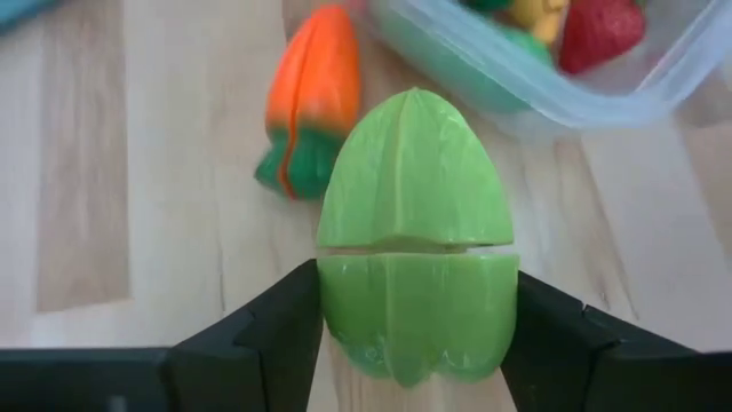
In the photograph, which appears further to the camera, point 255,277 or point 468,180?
point 255,277

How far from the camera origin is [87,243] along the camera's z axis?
0.578ft

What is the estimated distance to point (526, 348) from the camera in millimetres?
79

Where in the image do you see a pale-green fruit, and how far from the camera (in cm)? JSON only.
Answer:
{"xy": [414, 291], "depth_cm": 8.7}

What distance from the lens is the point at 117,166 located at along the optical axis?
18.4 centimetres

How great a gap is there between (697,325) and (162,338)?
0.756 ft

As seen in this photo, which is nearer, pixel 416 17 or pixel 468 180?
pixel 468 180

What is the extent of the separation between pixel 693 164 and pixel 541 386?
0.525 ft

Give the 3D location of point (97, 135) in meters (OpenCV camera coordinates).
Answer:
(-0.138, -0.037, 0.188)

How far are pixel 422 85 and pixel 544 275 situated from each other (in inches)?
4.17

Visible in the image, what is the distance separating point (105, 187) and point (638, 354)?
21.5cm

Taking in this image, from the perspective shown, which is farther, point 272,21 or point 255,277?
point 272,21

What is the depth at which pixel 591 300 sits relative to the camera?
159 mm

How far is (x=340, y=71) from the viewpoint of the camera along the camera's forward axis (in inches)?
5.97

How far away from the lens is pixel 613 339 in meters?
0.060

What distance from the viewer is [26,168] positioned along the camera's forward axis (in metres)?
0.186

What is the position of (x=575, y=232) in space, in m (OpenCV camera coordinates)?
(0.093, 0.011, 0.165)

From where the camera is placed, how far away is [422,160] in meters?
0.093
